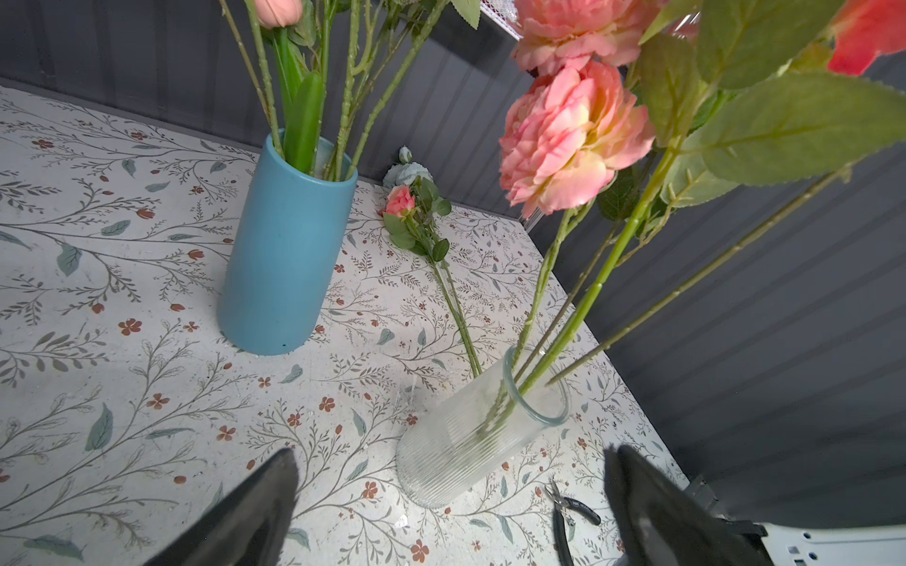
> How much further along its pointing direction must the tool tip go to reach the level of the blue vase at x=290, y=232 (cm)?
18.6 centimetres.
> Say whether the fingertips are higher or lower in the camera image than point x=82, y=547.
Higher.
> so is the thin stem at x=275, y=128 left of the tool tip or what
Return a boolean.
True
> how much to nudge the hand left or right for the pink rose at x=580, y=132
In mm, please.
Right 59 millimetres.
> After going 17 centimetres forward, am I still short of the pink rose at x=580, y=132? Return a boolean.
False
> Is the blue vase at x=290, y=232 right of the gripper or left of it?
Left.
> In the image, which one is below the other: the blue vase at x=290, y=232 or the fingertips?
The fingertips.
